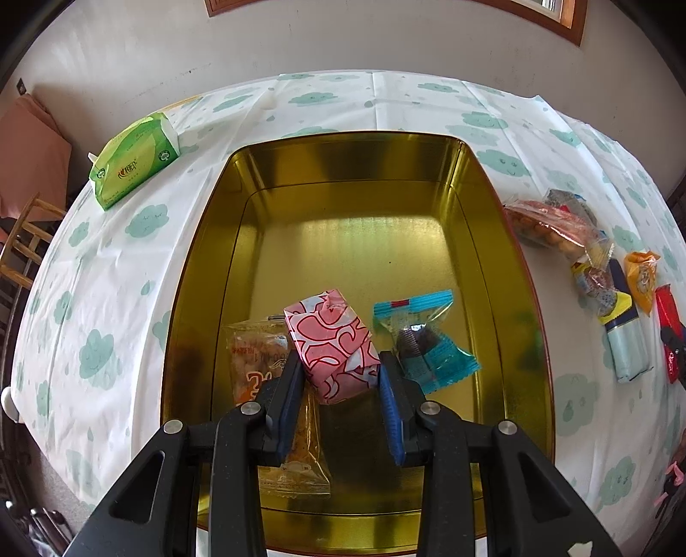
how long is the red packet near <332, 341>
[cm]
It comes to about 5.1 cm.
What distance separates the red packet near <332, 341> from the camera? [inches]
About 4.5 in.
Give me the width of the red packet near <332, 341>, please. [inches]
1.3 in, roughly.
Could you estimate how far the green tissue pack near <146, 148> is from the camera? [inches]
8.8 in.
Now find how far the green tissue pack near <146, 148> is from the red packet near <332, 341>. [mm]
Roughly 328 mm in a straight line.
